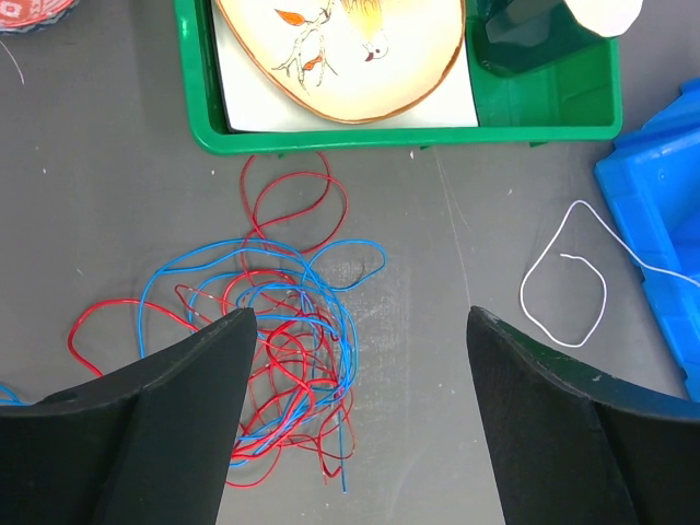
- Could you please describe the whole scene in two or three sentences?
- A dark two-jawed gripper is held over a grey surface with red, blue and white cords lying on it. At the top is a green tray with a decorated cream dish, and a blue plastic container is at the right. Part of a red patterned object shows in the top left corner.
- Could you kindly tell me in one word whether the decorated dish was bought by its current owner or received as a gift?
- Unknown
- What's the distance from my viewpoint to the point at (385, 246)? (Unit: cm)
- About 37.0 cm.
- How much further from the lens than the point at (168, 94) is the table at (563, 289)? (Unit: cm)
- About 14.7 cm.
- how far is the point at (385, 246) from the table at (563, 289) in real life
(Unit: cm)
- About 21.3 cm.
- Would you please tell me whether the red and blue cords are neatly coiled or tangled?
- The red and blue cords are tangled together.
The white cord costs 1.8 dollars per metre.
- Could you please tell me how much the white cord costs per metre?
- The white cord costs 1.8 dollars per metre.
